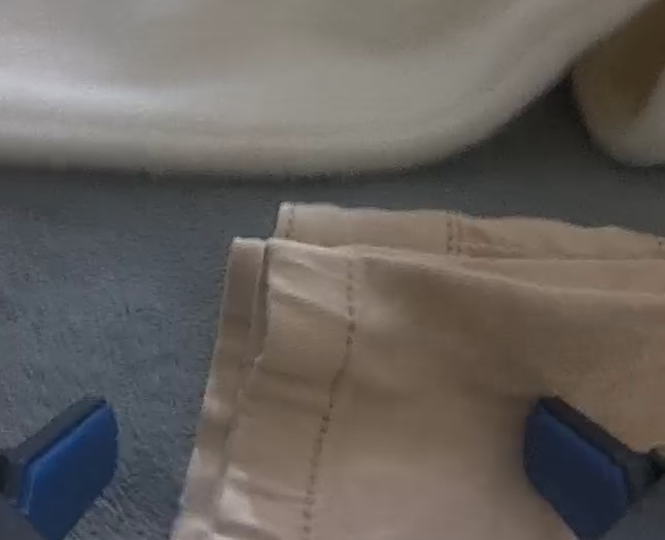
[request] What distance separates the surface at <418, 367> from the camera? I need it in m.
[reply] I'd say 0.135 m.
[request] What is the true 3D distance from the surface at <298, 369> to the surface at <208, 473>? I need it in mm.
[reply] I'd say 24 mm.
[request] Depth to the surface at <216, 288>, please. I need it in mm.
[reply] Somewhere near 188 mm.
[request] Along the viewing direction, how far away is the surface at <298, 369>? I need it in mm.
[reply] Around 134 mm.
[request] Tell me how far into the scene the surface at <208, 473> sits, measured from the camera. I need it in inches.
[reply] Roughly 5.0 in from the viewpoint.
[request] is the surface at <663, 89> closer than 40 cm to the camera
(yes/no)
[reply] Yes
